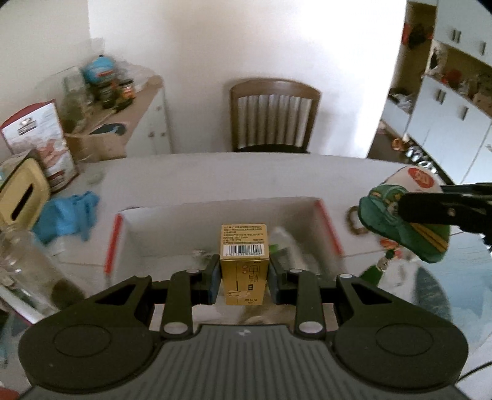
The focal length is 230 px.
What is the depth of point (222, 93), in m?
1.045
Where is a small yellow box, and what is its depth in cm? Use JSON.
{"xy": [245, 257], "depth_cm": 12.6}
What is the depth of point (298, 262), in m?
0.294
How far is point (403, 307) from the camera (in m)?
0.058
